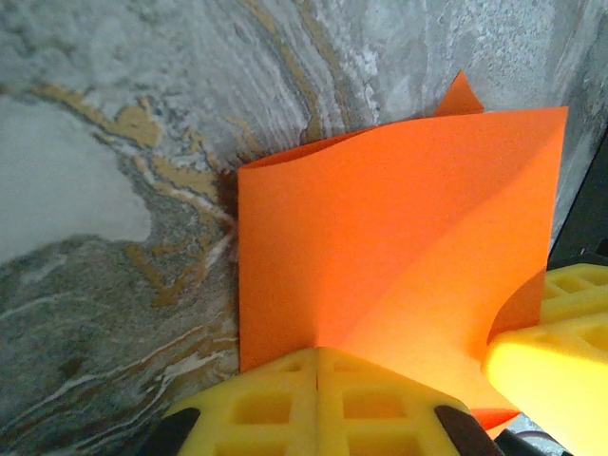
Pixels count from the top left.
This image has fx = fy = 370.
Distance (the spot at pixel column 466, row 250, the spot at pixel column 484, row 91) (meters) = 0.049
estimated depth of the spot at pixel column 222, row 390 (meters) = 0.069
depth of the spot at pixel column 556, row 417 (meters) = 0.101
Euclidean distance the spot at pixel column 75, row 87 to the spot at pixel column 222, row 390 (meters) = 0.055
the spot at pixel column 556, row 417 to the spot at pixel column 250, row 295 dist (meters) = 0.094
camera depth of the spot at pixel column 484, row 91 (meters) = 0.113
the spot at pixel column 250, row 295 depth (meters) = 0.067
